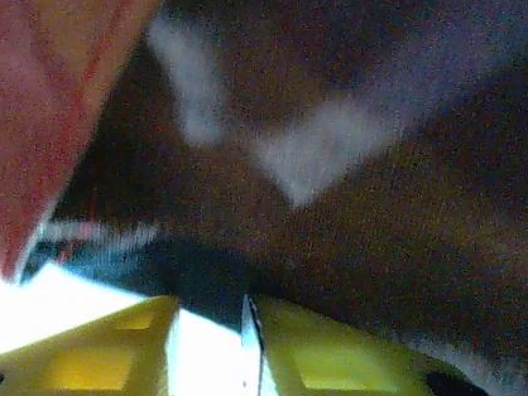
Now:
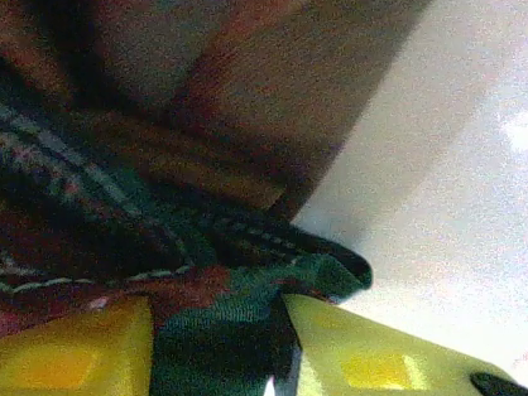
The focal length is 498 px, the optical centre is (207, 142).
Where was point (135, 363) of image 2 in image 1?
on the gripper
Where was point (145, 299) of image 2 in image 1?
on the gripper
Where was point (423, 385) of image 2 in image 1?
on the gripper
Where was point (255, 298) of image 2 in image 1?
moved
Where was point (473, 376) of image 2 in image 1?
on the gripper
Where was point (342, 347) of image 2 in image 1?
on the gripper
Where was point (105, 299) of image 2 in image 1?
on the gripper
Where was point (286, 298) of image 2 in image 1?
on the gripper
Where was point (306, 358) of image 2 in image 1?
on the gripper
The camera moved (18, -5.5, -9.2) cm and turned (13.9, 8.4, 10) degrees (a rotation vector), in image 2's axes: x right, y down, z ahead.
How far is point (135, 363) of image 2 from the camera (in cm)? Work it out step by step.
Same point in image 1: it moves with the camera, so can't triangulate
Estimated depth: about 7.5 cm
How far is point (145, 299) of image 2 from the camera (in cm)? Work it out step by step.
Same point in image 1: it moves with the camera, so can't triangulate
Estimated depth: about 8.5 cm
